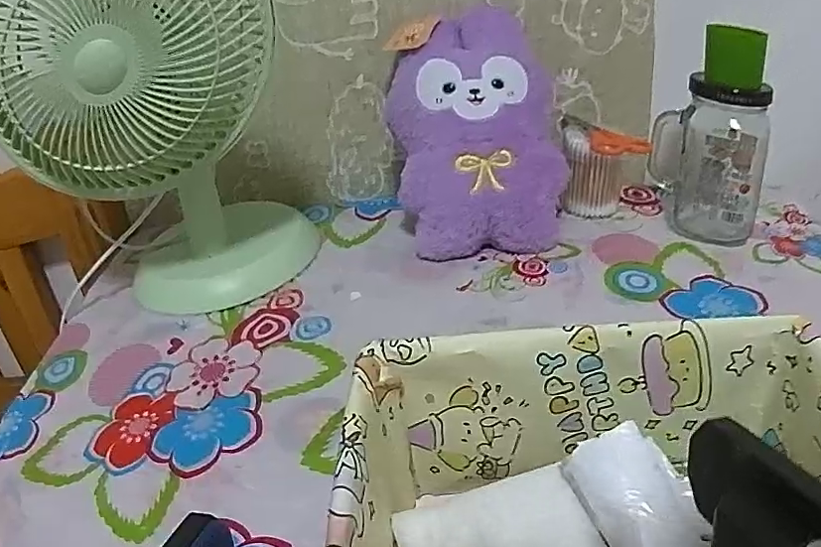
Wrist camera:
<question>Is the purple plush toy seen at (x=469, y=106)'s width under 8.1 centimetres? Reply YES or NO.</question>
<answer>NO</answer>
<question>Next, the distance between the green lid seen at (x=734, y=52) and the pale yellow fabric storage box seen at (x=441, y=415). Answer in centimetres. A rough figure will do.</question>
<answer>37 centimetres</answer>
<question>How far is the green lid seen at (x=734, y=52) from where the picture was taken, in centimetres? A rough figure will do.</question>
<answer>41 centimetres</answer>
